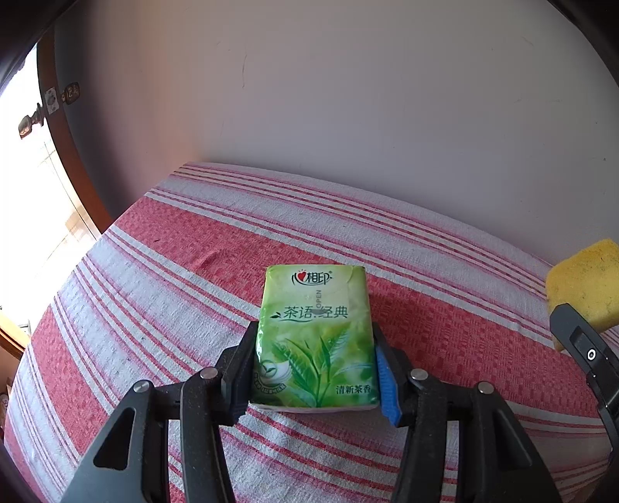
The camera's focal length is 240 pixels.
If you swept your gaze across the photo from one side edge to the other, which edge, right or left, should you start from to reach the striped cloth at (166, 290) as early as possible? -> Left
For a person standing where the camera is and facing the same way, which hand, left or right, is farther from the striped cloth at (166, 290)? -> Right
